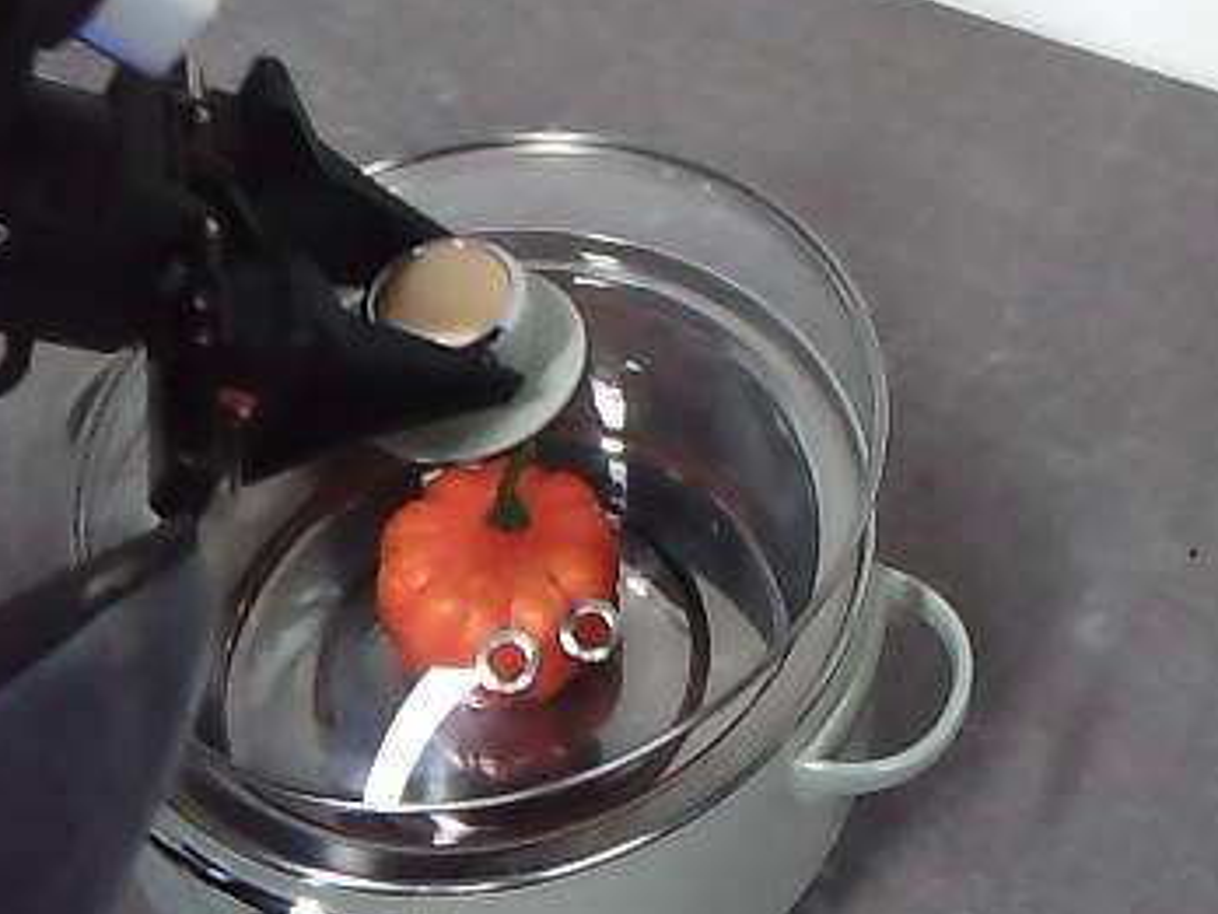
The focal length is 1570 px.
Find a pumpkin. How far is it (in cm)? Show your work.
Location: (502, 562)
Edge pixels: (379, 574), (617, 574)
Apparent span = 617 - 379 = 238 px
Real span ≈ 7.5 cm
Depth = focal length × real span / apparent span = 1570 × 7.5 / 238 = 49.5 cm
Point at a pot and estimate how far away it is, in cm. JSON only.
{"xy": [414, 866], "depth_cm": 40.2}
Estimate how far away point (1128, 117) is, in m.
0.819
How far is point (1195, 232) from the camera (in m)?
0.760
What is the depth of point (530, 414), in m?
0.443
